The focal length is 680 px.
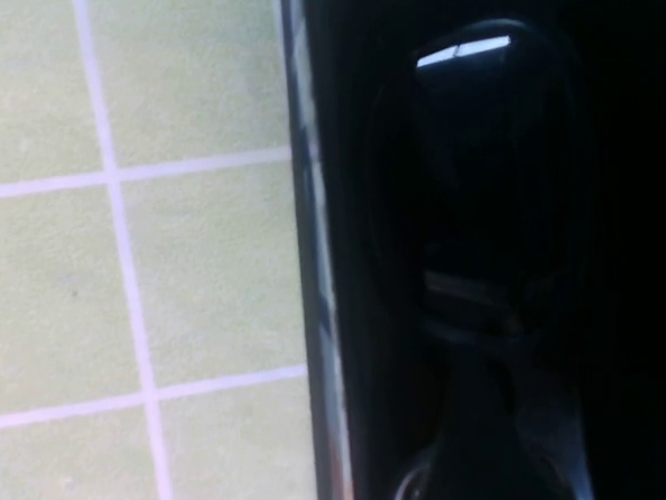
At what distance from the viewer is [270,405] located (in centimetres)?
15.2

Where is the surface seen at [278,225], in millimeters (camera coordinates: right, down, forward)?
(-12, -5, 149)

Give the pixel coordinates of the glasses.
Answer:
(480,111)

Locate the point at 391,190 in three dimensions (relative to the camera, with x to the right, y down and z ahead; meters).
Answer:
(0.012, -0.013, 0.142)

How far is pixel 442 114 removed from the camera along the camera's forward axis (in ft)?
0.46

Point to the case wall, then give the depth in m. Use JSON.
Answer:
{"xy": [313, 268], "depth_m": 0.150}

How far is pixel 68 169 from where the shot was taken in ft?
0.47

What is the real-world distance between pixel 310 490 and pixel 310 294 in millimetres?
45

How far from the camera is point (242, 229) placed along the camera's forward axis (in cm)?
14.8

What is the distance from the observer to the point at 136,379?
148 millimetres

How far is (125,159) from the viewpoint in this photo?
144 millimetres

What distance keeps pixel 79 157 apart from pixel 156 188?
0.02m

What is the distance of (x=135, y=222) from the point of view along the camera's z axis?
0.477 feet

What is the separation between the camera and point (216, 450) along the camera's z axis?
151 mm

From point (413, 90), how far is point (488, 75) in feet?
0.05

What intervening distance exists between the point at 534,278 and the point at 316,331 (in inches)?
1.89
